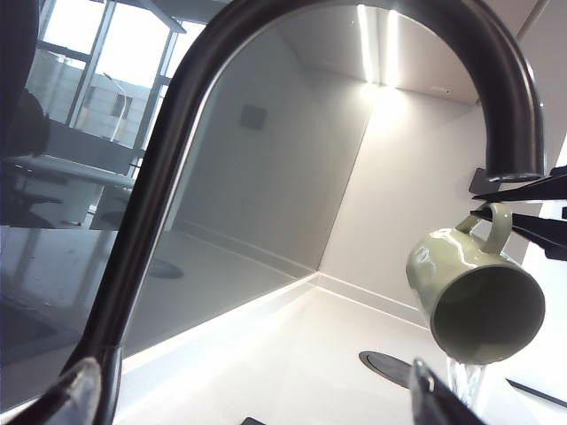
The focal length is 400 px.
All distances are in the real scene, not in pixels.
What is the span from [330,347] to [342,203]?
0.575m

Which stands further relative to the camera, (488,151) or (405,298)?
(405,298)

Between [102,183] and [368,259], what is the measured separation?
3.379 ft

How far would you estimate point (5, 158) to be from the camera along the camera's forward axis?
0.836 feet

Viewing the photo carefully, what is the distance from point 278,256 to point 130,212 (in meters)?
0.634

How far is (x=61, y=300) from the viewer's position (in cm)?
33.2

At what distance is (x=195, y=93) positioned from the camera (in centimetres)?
23.8

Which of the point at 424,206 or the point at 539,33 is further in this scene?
the point at 424,206

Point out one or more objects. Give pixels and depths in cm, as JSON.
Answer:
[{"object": "mug", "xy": [474, 297], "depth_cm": 37.3}, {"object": "round dark cover", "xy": [394, 365], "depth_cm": 82.3}]

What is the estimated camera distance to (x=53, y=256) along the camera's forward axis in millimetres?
311

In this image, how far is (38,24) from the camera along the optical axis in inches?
9.84

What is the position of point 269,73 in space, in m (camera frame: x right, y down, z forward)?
(-0.031, -0.206, 0.588)

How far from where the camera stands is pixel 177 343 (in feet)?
1.641

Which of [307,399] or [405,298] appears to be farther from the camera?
[405,298]

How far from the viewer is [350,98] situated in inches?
40.87

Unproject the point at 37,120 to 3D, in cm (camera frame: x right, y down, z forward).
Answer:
(-16.8, -6.1, 26.7)

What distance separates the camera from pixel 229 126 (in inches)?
20.52

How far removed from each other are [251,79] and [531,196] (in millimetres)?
367
